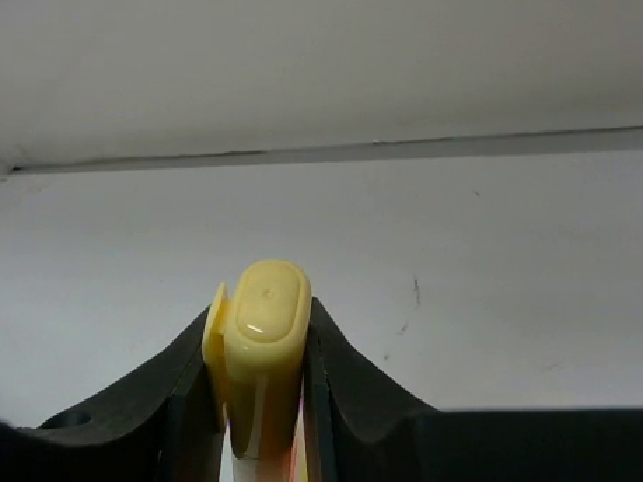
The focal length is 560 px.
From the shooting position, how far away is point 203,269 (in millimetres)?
492

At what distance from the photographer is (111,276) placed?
1.825ft

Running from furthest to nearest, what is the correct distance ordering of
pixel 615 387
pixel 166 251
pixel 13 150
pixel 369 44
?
pixel 13 150 → pixel 166 251 → pixel 369 44 → pixel 615 387

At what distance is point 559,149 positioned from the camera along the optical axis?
39.1cm

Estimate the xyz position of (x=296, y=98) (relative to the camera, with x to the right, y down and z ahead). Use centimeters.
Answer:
(-2.3, -12.6, 48.9)

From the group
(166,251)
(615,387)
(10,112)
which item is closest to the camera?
(615,387)

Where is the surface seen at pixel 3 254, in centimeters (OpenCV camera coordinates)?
(-42.4, 1.8, 70.8)

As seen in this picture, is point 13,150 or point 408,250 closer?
point 408,250

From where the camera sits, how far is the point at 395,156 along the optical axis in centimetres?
46.8

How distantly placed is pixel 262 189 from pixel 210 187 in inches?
2.93

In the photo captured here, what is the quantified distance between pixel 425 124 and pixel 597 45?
14.3cm

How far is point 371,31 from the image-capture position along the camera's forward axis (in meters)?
0.393

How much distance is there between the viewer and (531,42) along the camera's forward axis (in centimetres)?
35.6

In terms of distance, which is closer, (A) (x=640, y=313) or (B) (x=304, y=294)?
(B) (x=304, y=294)

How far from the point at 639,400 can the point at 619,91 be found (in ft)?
0.646

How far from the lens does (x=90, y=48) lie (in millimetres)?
538

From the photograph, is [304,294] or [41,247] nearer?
[304,294]

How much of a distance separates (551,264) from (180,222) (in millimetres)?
355

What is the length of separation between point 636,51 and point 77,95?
0.560 meters

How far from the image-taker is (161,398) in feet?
0.264

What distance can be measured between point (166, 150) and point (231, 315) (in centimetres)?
59.6

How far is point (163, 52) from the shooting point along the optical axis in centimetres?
50.1

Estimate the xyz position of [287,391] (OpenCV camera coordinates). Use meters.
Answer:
(-0.007, 0.030, 0.109)
